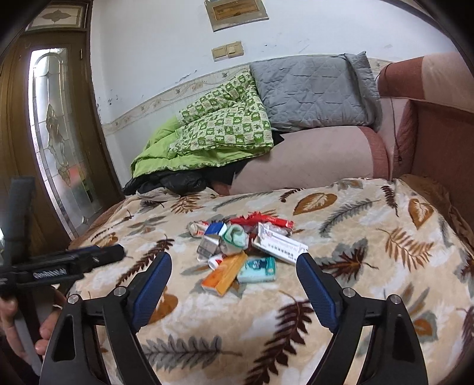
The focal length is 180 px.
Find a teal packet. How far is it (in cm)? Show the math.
Pixel: (257, 269)
Edges: (239, 271), (276, 268)
Apparent span = sqrt((276 - 239)**2 + (271 - 268)**2) = 37 px
Physical span ~ 7.1 cm
Depth = focal length * physical span / apparent span = 180 * 7.1 / 37 = 34.5 cm
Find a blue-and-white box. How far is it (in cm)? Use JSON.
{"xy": [215, 229], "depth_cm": 34.3}
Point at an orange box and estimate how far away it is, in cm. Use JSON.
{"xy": [225, 274], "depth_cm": 32.1}
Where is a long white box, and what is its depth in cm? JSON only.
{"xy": [278, 245], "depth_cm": 35.8}
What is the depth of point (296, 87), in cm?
62.7
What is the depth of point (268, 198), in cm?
63.6
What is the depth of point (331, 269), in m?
0.302
